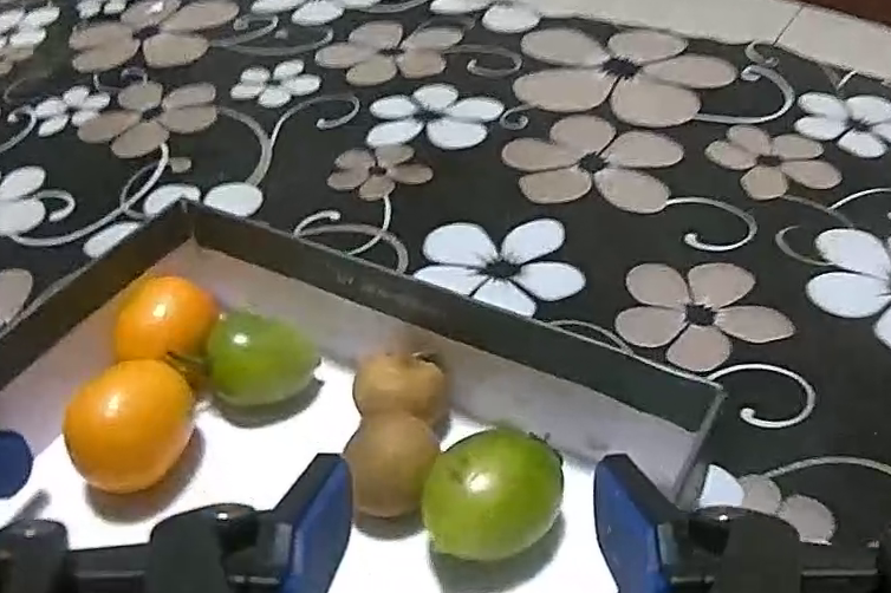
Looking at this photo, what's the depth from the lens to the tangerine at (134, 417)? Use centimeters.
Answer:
Around 21.3cm.
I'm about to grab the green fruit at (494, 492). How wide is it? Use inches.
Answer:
Around 1.2in.
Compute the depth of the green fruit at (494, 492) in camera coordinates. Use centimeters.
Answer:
Around 19.3cm.
